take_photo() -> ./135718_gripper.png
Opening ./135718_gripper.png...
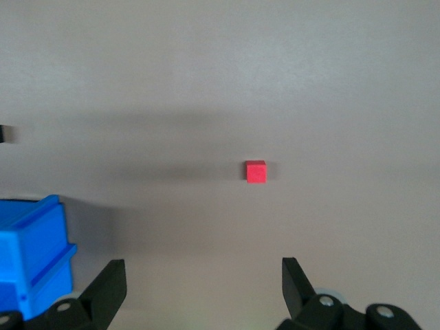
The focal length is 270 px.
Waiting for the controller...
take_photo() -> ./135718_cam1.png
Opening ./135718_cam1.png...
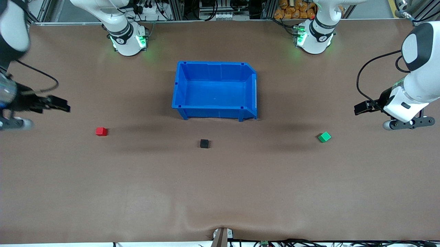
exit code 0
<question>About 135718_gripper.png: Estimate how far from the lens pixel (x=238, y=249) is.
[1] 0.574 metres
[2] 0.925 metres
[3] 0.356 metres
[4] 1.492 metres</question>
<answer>[1] 0.574 metres</answer>
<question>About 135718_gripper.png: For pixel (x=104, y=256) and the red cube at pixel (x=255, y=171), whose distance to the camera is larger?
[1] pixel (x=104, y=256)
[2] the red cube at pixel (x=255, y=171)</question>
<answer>[1] pixel (x=104, y=256)</answer>
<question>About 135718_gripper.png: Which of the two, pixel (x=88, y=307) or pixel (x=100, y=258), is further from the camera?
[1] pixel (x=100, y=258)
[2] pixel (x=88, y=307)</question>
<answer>[1] pixel (x=100, y=258)</answer>
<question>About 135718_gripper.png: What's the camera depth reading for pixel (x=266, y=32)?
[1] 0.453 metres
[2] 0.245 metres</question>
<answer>[1] 0.453 metres</answer>
